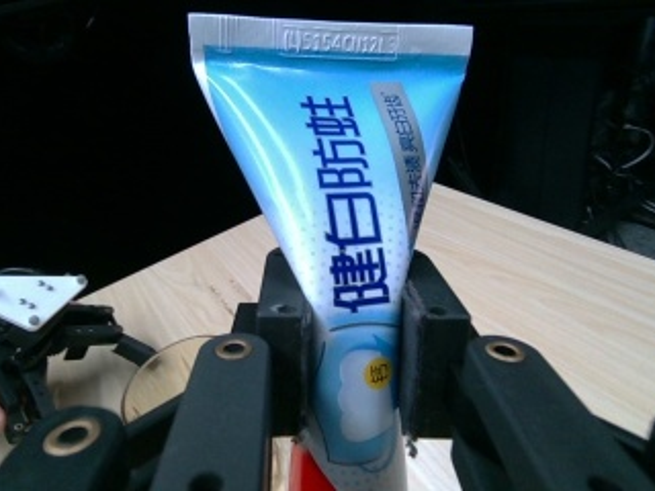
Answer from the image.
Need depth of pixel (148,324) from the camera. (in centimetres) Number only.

47.3

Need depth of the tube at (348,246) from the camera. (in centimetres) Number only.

8.5

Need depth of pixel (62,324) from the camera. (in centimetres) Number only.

36.4

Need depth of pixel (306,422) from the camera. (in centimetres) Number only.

8.5

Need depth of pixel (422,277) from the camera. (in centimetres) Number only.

8.9

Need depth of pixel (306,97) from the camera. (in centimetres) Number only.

9.1

